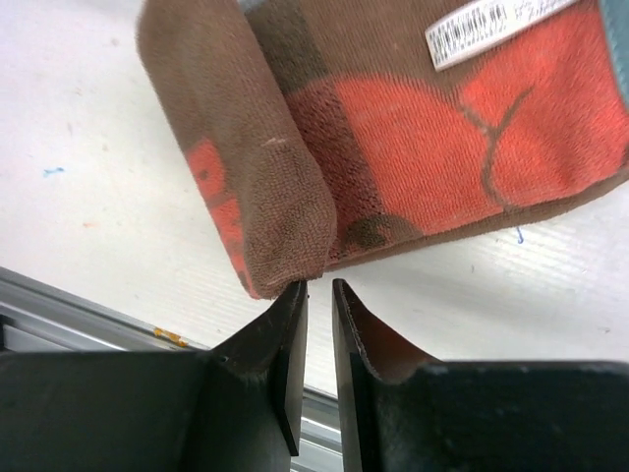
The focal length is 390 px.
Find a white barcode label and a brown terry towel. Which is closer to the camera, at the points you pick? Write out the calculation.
White barcode label: pixel (484, 24), depth ≈ 13.5 cm
Brown terry towel: pixel (335, 152), depth ≈ 17.3 cm
Compare the depths: 13.5 < 17.3
Closer to the camera: white barcode label
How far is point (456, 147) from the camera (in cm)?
15.8
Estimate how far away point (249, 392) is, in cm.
4.6
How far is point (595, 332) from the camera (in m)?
0.188
